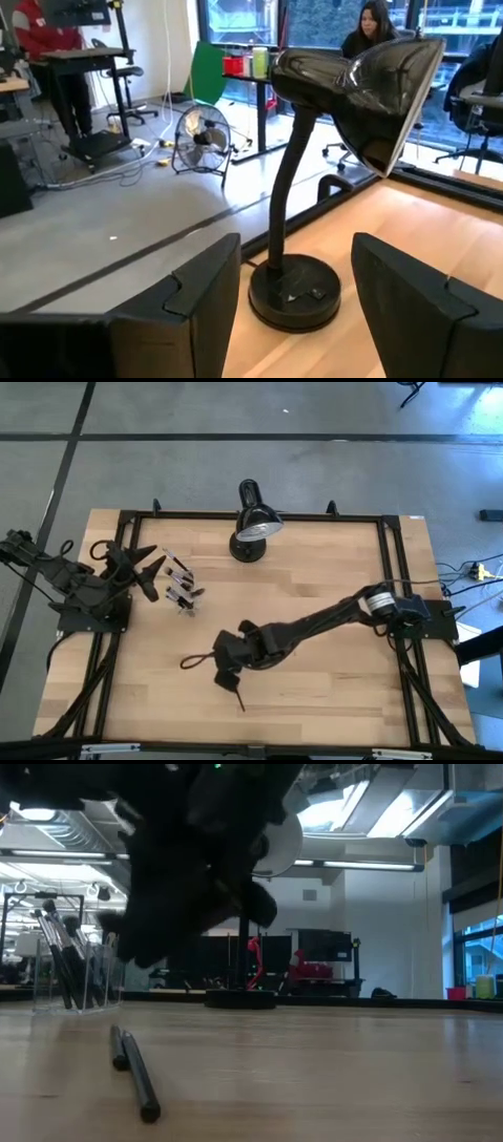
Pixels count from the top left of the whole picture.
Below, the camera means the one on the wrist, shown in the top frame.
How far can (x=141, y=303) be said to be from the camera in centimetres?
6.4

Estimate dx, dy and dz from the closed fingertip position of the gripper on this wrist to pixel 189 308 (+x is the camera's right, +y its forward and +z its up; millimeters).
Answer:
(-24, -45, -2)

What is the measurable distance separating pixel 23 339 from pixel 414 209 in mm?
737

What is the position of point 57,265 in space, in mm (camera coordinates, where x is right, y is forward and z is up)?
(-1071, 1878, -419)

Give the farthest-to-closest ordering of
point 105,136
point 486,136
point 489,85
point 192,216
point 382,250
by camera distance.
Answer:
point 105,136 → point 486,136 → point 192,216 → point 489,85 → point 382,250

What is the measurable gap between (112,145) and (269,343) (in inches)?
118.46

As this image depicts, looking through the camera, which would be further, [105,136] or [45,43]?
[105,136]

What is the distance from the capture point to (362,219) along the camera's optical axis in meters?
0.66

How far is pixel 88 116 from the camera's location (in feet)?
10.64

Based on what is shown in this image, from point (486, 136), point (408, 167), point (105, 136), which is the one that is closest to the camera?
point (408, 167)

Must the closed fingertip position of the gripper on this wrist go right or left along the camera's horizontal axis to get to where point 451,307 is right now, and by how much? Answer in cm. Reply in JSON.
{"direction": "right", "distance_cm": 2.4}

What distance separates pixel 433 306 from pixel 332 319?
0.41 meters

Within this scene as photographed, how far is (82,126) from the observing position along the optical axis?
3.26 metres

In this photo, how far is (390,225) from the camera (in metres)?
0.63

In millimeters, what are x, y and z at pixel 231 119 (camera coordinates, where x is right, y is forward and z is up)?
(-233, 3917, 800)

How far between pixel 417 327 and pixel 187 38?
213.27 inches

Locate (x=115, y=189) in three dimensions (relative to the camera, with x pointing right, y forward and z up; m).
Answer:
(-1.089, 2.723, -0.005)

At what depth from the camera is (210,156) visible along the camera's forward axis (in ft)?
9.50

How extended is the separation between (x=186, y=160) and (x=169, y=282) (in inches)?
113.61

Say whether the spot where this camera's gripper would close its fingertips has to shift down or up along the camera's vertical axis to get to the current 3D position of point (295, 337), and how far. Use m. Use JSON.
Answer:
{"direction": "down", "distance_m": 0.165}

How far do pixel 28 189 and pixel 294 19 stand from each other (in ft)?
10.58

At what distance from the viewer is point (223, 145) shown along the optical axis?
9.373ft

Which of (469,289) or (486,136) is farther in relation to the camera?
(486,136)

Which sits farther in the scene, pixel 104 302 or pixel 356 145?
pixel 104 302

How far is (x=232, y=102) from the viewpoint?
15.302ft

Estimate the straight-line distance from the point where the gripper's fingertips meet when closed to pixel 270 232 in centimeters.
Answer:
35.2

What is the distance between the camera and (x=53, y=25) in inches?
100.73
